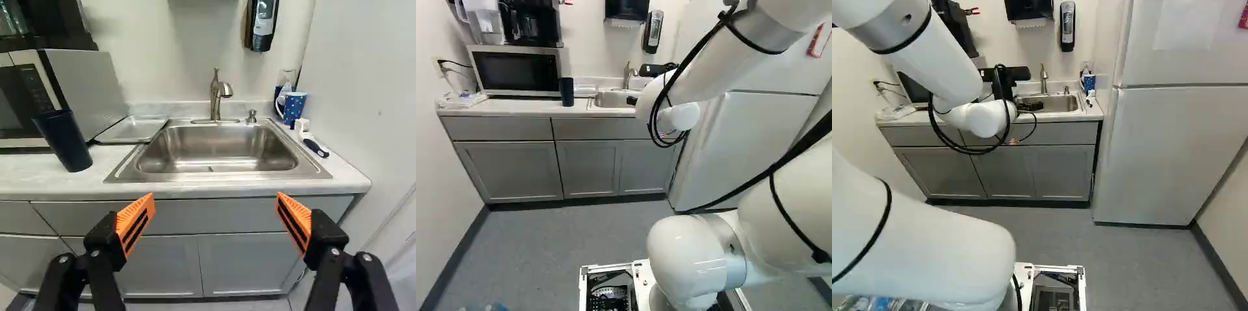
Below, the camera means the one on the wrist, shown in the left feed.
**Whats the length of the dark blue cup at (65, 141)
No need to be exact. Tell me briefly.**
It's 19 cm long.

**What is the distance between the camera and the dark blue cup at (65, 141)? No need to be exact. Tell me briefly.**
I'd estimate 42 cm.

